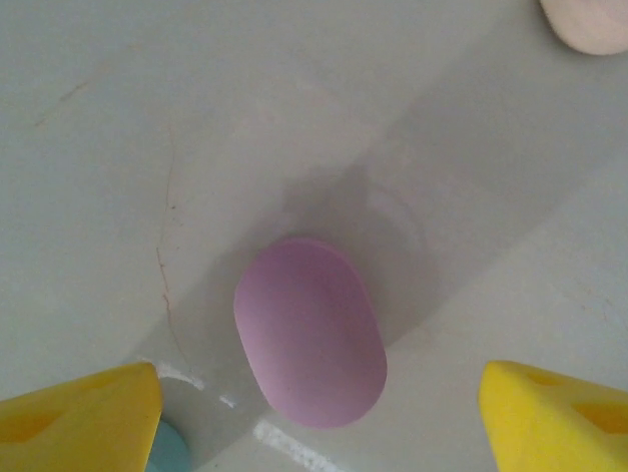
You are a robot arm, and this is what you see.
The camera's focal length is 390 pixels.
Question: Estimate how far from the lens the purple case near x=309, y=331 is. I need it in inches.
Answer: ~4 in

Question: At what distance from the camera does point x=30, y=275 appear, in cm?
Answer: ~14 cm

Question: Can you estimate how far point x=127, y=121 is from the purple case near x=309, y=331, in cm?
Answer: ~10 cm

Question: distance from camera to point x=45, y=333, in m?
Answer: ~0.15 m

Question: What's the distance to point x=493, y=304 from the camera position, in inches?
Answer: ~5 in

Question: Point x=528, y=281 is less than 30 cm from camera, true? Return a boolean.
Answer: true

